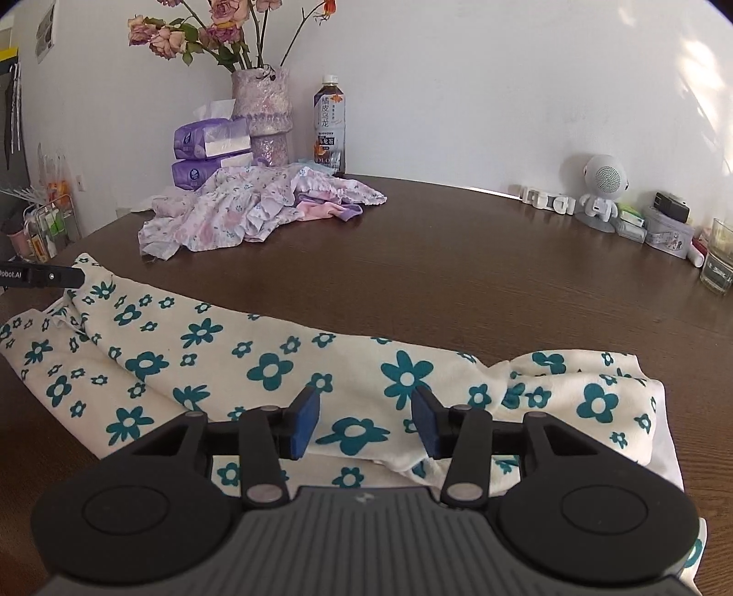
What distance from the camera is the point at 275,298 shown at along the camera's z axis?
0.289 m

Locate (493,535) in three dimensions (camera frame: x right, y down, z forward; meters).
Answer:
(0.021, 0.037, 0.045)

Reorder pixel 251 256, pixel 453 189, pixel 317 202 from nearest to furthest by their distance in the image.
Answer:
1. pixel 251 256
2. pixel 317 202
3. pixel 453 189

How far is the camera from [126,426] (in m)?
0.155

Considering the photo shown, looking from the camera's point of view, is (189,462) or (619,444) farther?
(619,444)

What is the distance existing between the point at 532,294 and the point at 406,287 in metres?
0.124

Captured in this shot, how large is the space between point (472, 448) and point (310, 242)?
13.51 inches

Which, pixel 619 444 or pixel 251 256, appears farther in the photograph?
pixel 251 256

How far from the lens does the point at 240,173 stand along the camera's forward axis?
501mm

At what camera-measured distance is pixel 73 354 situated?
0.200m

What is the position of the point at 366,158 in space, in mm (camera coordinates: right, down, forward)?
(-1, -311, 655)

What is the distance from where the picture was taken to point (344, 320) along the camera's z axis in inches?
10.40

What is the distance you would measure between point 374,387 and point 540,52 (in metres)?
0.627

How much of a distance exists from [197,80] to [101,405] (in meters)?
0.891

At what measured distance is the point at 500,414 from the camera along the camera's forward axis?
0.166m

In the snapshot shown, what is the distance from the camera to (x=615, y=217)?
47.6 centimetres

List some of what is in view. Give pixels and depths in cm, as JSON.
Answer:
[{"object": "flowered cloth", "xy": [284, 366], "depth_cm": 19.7}, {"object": "table", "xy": [458, 256], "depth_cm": 36.1}]

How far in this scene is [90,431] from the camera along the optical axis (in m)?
0.147
